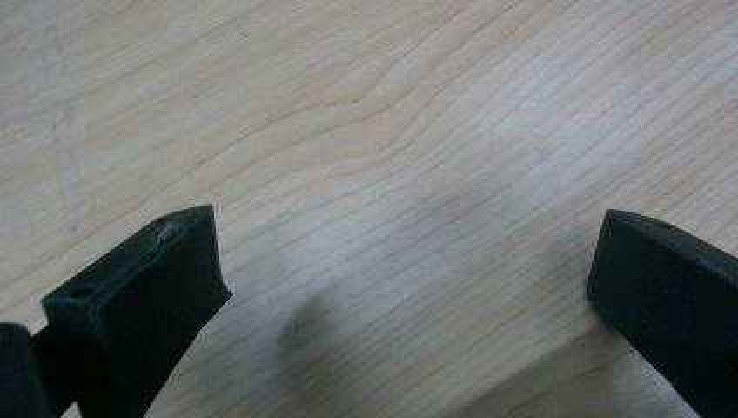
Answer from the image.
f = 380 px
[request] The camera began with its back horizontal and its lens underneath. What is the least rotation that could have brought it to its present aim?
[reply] 28 degrees
